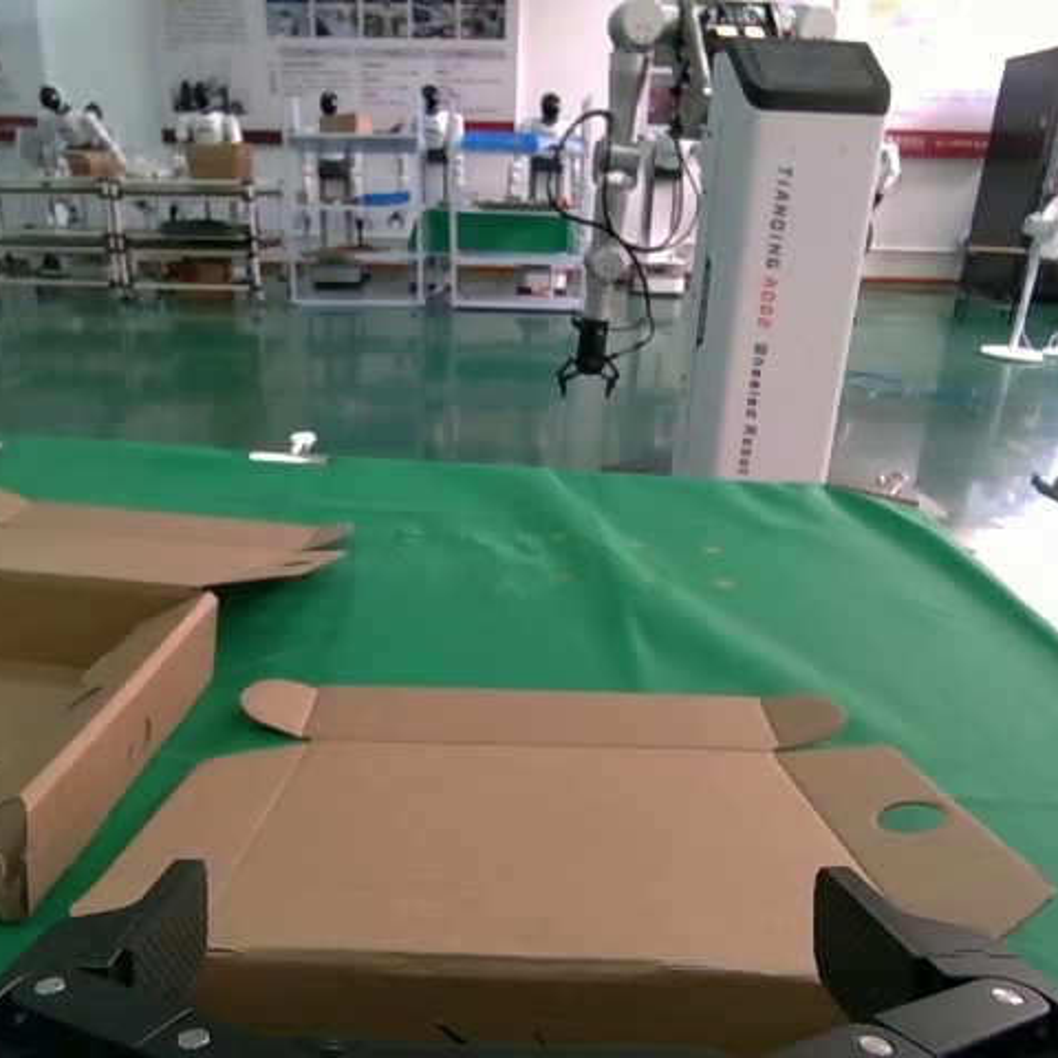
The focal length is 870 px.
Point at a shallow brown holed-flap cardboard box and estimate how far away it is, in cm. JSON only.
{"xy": [583, 869], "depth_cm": 30.1}
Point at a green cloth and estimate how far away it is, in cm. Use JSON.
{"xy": [486, 574], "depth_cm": 58.2}
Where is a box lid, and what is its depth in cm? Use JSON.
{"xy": [73, 541], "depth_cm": 53.2}
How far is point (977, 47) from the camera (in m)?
4.390
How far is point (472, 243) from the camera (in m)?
4.248
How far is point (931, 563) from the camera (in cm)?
61.3
